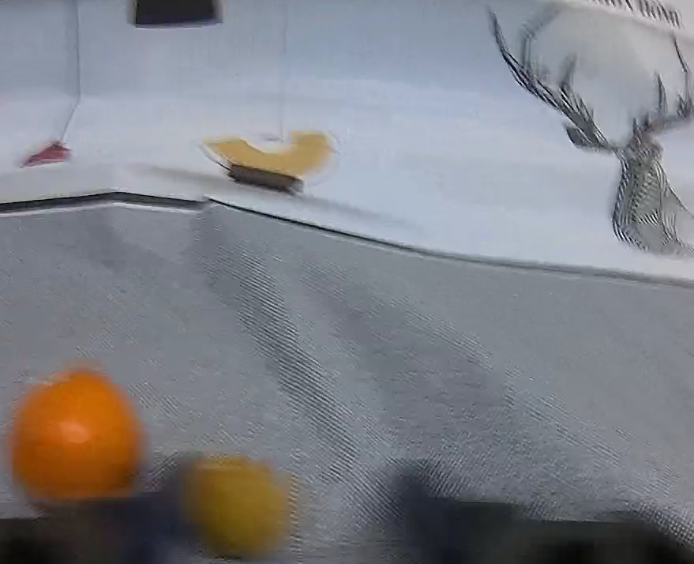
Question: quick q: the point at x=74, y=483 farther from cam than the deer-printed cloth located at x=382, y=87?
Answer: No

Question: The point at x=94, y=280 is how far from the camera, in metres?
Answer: 0.211 metres

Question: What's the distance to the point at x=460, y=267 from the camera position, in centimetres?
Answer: 25.7 centimetres

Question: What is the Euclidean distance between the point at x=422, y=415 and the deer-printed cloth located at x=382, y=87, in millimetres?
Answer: 237 millimetres

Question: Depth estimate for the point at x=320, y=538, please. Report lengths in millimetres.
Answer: 137 millimetres

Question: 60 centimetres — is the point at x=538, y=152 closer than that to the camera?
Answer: Yes

